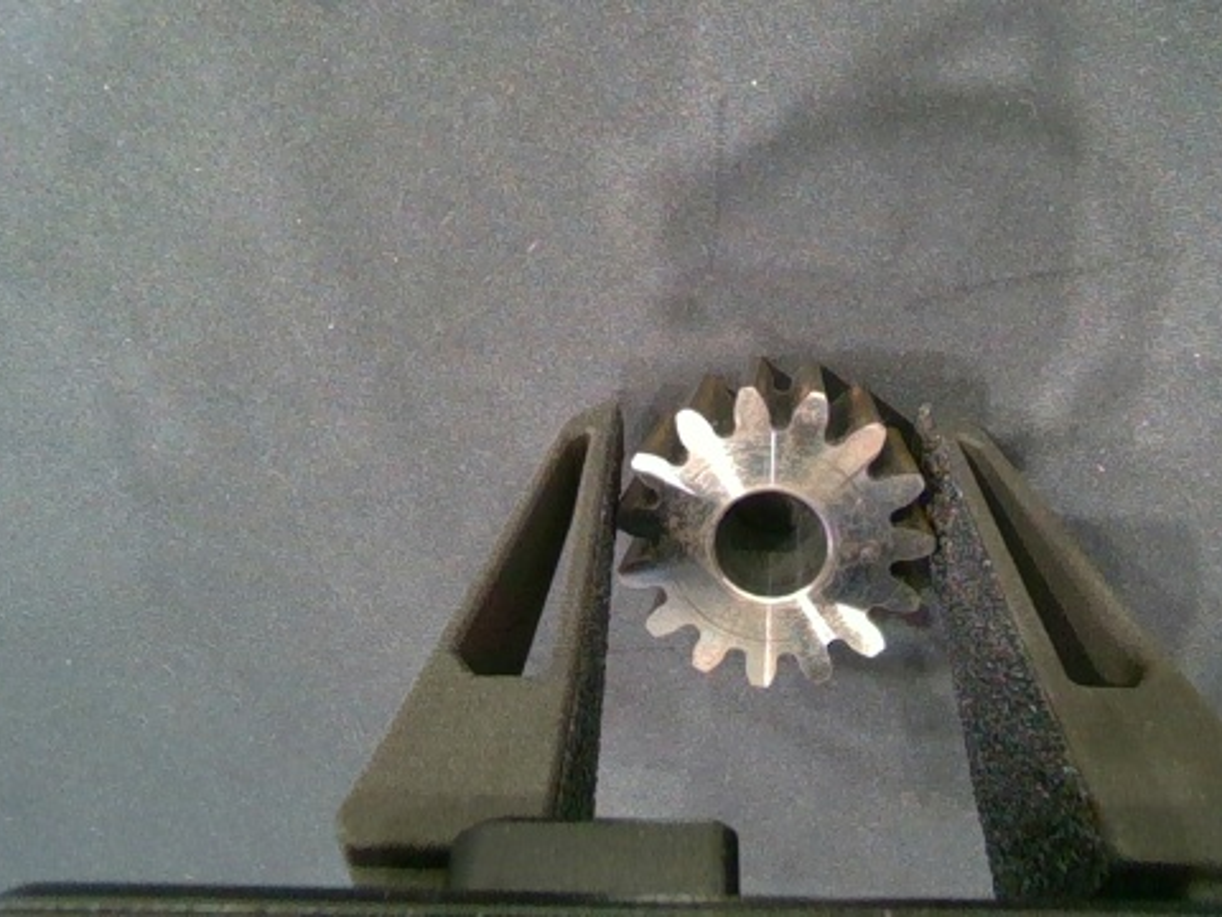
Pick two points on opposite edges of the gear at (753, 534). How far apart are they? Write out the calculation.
True span ≈ 4.0 cm
Edges: (649, 587), (911, 456)
Apparent span = √((911 - 649)² + (587 - 456)²) = 293 px
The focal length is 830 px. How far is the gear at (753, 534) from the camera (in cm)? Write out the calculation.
Distance from the camera = focal length × true span / apparent span = 830 × 4.0 / 293 = 11.3 cm
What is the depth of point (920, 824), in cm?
14.6
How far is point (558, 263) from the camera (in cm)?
12.3
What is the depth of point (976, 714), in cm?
9.5
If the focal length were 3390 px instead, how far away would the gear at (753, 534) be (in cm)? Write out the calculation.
Distance from the camera = focal length × true span / apparent span = 3390 × 4.0 / 293 = 46.3 cm
